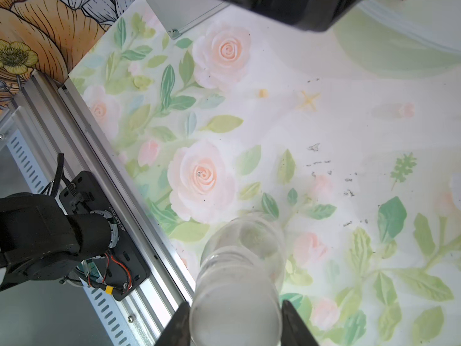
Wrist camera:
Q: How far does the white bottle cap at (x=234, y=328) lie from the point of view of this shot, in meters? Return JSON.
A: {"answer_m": 0.086}
